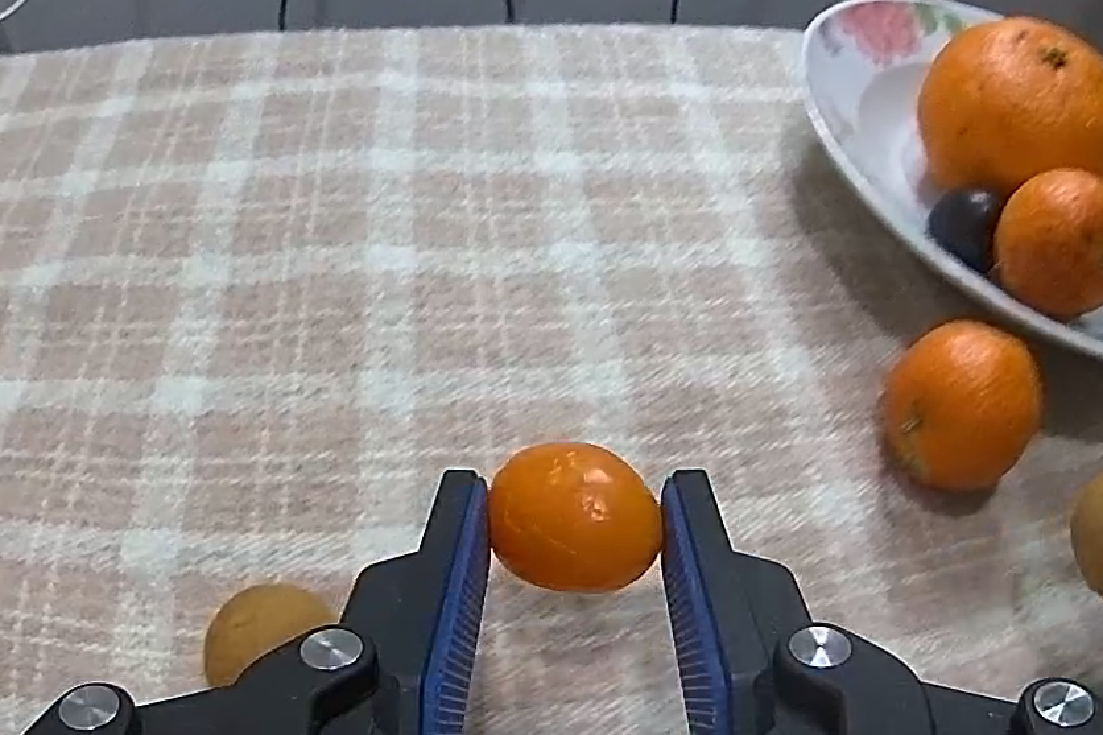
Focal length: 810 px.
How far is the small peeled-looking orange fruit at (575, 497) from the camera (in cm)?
12.5
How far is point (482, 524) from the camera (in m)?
0.111
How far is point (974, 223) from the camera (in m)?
0.203
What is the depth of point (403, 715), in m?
0.072
